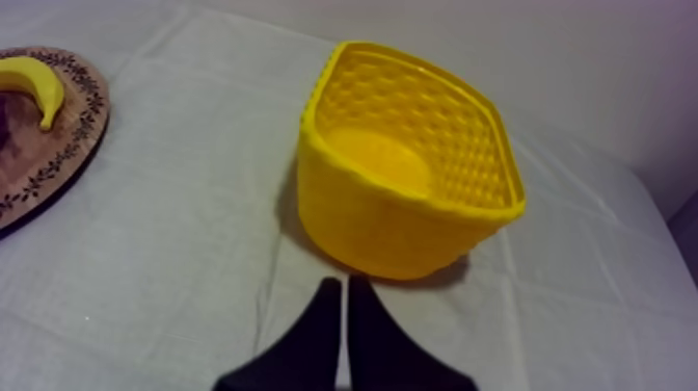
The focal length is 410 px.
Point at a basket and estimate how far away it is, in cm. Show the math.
Location: (404, 213)
Opposite edges: (300, 123), (511, 222)
Apparent size = √((511 - 300)² + (222 - 123)²) = 233 px
Actual size ≈ 15.9 cm
Distance from the camera = focal length × actual size / apparent size = 410 × 15.9 / 233 = 28.0 cm
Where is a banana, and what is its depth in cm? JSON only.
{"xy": [33, 82], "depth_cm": 29.5}
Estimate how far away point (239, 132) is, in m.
0.396
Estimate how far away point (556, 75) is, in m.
0.622
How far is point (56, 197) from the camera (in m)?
0.269
